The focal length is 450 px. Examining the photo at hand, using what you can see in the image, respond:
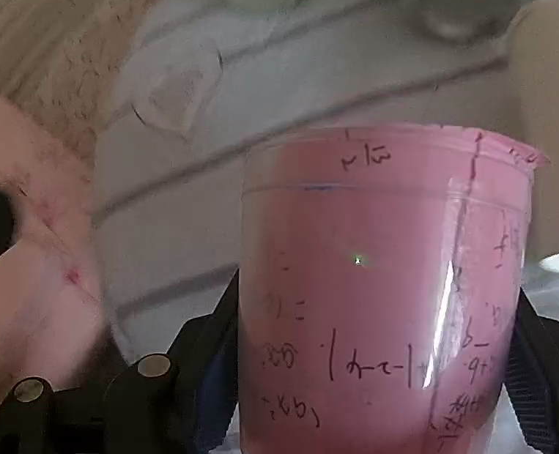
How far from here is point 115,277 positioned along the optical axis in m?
0.223

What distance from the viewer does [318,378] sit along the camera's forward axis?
0.254 feet

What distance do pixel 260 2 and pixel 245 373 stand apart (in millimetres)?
222

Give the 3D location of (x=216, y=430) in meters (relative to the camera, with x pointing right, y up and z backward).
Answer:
(-0.015, -0.042, -0.087)

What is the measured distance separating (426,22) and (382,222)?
6.11 inches

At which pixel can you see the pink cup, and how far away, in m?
(374,308), 0.073 m

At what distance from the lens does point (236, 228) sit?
200 mm

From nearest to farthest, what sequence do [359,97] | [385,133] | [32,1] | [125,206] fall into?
[385,133] < [359,97] < [125,206] < [32,1]

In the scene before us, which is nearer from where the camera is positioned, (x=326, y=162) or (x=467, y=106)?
(x=326, y=162)

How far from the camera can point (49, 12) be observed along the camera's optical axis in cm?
147.8

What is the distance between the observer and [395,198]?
0.071 m

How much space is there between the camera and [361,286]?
0.241 feet

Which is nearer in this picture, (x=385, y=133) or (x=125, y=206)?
(x=385, y=133)

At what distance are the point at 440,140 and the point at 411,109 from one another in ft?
0.428

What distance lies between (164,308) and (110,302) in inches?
1.63

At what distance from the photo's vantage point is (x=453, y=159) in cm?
6.9

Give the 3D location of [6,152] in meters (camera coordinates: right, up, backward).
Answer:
(-0.547, 0.121, -0.767)

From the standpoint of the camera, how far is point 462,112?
0.179 metres
